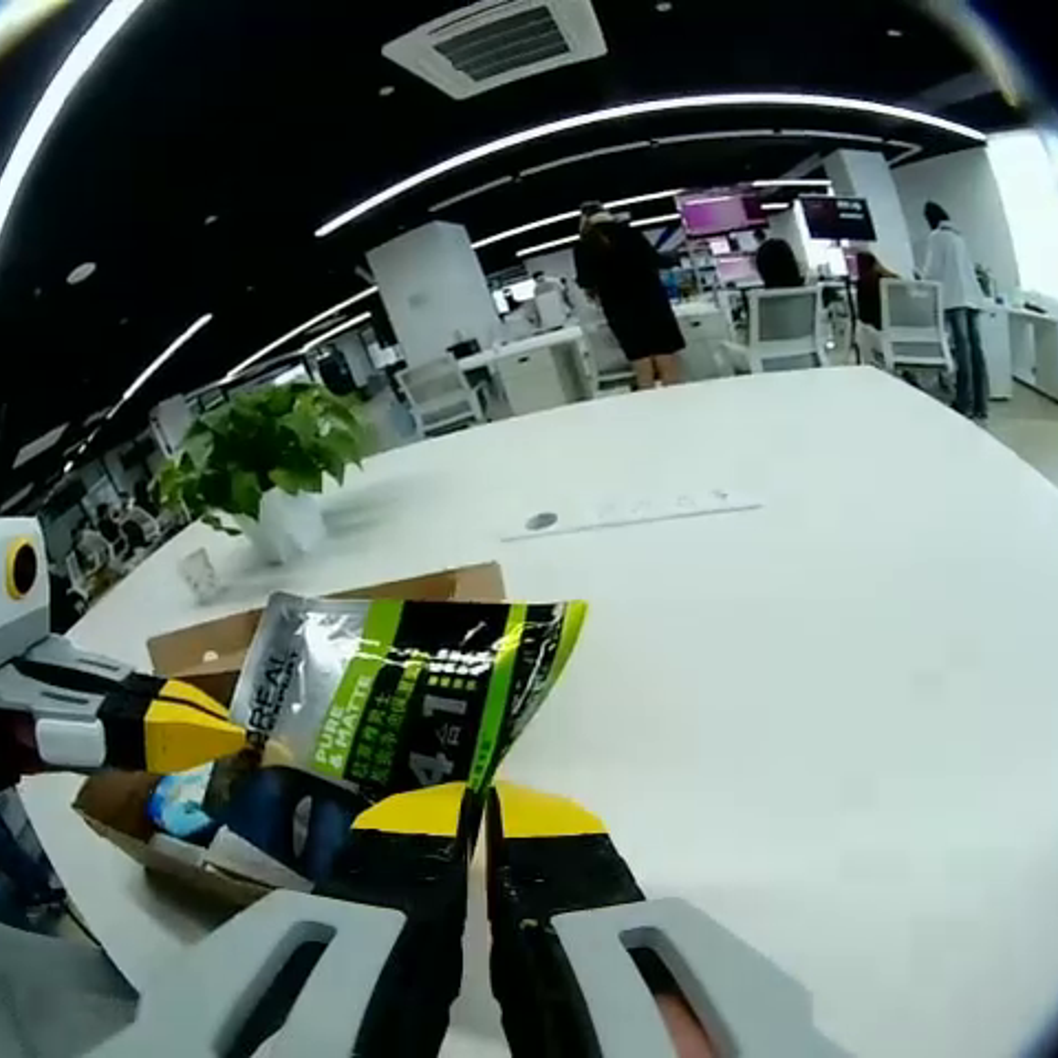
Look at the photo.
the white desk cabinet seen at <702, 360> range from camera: 97.7 inches
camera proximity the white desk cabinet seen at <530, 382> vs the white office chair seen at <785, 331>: the white office chair
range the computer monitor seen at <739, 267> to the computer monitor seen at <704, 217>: 17.0 inches
